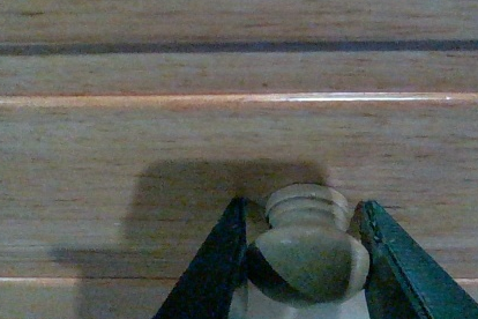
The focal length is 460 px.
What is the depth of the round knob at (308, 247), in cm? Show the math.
True size ~ 2.3 cm
Opposite edges: (308, 184), (308, 304)
Apparent size = 304 - 184 = 120 px
Depth = focal length * true size / apparent size = 460 * 2.3 / 120 = 8.8 cm
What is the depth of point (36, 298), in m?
0.141
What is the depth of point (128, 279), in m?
0.128
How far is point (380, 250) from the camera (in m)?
0.079
